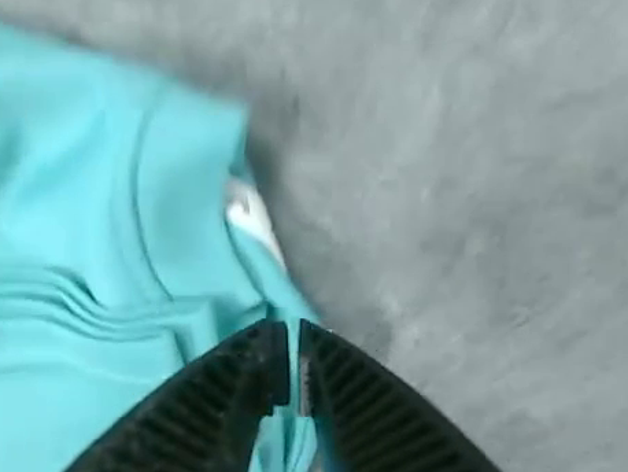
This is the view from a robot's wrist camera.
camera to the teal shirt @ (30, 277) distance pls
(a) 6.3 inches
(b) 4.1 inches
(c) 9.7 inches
a
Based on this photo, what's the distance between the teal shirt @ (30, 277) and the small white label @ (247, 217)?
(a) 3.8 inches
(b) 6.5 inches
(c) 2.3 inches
c
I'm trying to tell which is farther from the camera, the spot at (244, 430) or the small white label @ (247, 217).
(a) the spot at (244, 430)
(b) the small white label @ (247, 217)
b
